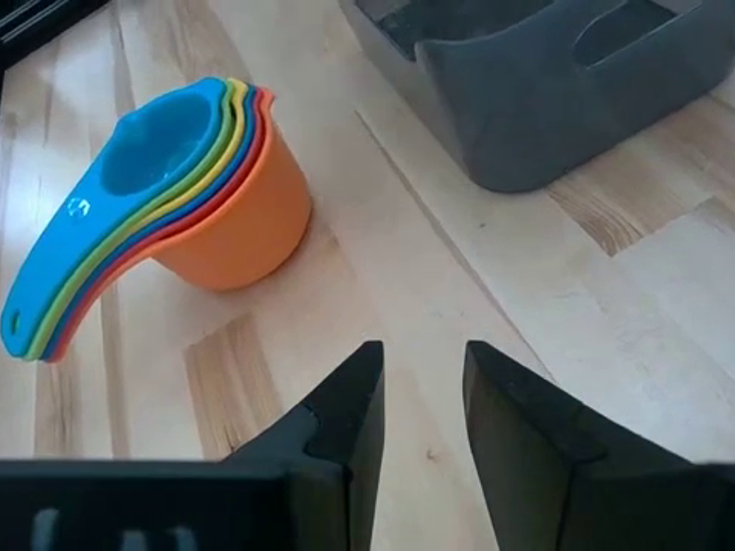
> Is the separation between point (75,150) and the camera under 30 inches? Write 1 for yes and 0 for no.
1
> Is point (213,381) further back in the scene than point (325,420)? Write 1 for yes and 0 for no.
1
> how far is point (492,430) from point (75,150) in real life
15.8 inches
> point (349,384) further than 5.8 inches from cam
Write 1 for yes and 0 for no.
0
